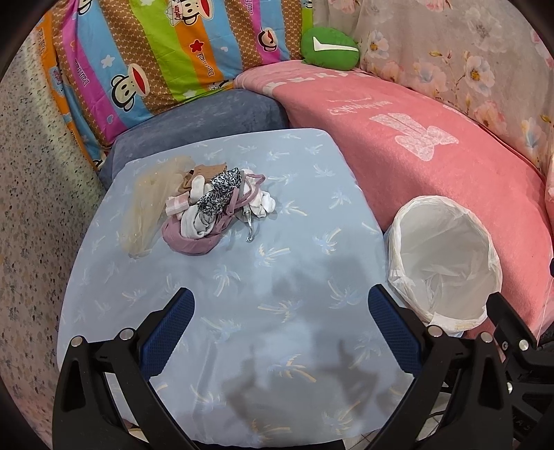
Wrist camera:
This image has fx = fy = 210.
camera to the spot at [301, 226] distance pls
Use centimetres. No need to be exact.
35 centimetres
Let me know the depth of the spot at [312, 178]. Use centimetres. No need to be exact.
42 centimetres
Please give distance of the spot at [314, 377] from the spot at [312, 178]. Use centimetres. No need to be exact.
35 centimetres
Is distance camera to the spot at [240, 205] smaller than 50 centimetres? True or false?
true
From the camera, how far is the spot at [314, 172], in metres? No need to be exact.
0.43 metres
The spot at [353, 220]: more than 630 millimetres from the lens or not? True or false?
false
